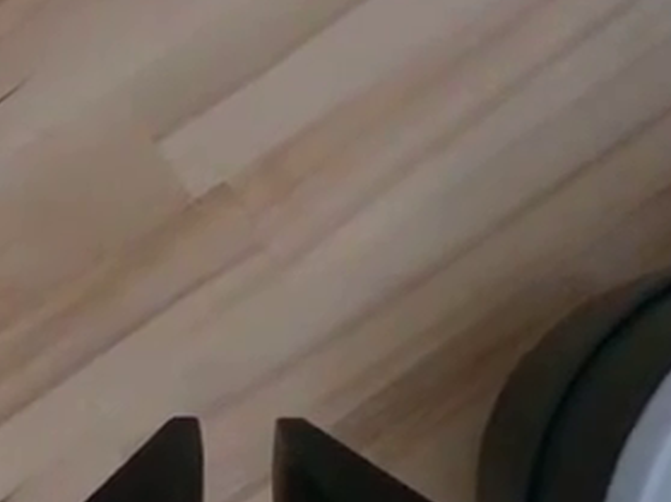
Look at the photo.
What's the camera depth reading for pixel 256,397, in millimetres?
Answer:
About 269 mm
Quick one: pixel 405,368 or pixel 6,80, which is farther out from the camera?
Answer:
Pixel 405,368
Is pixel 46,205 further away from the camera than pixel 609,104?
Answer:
No
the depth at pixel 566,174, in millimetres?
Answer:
About 309 mm
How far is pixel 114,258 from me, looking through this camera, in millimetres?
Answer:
About 254 mm
